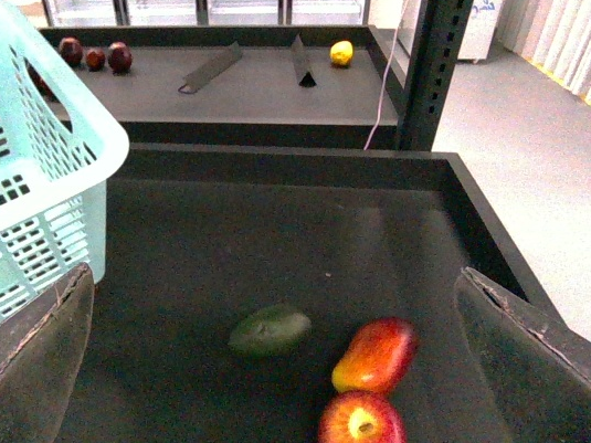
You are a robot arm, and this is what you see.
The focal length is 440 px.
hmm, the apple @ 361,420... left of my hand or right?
For the apple @ 361,420, it's right.
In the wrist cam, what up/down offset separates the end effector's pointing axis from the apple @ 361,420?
It's 31.5 cm down.
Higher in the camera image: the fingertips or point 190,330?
In the camera image, the fingertips appear higher than point 190,330.
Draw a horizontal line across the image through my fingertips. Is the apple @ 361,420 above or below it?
In the image, the apple @ 361,420 is below the fingertips.
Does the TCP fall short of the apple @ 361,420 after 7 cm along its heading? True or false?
True
